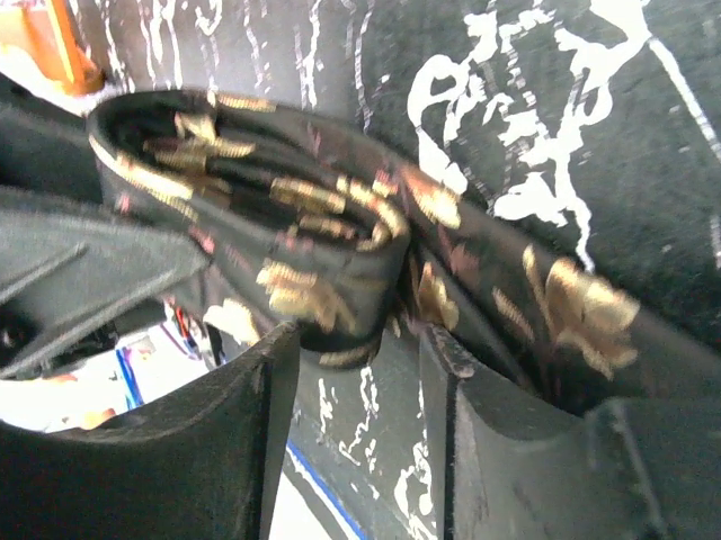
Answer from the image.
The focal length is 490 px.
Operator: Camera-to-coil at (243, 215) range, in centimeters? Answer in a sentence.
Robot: As far as I can tell, the coil at (243, 215) is 13.7 cm from the camera.
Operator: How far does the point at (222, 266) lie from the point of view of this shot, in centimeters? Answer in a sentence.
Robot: From the lens, the point at (222, 266) is about 14.7 cm away.
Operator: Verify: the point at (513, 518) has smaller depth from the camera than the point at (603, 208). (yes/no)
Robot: Yes
